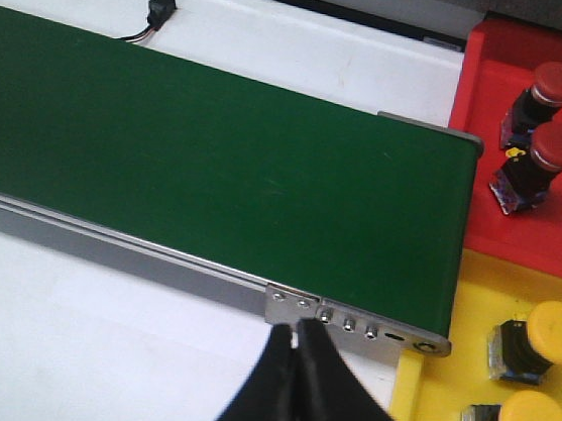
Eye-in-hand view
Prompt: If the camera image were accidentally flipped horizontally twice, which side of the gripper would the red button at column 559, row 83 be on, left or right? Format: JSON
Response: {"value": "right"}

Prompt: In standard image coordinates, is the x value of the yellow tray at column 498, row 292 less than half the image width? Format: JSON
Response: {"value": "no"}

